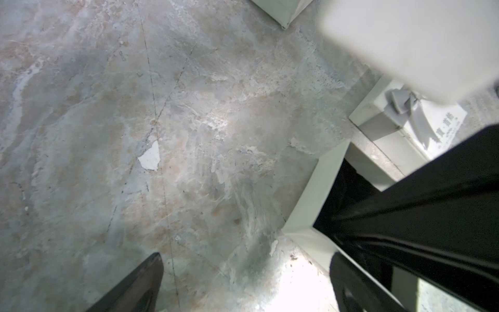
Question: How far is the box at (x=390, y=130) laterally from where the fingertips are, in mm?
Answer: 123 millimeters to the right

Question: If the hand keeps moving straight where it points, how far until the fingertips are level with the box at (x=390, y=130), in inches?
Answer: About 3.2 inches

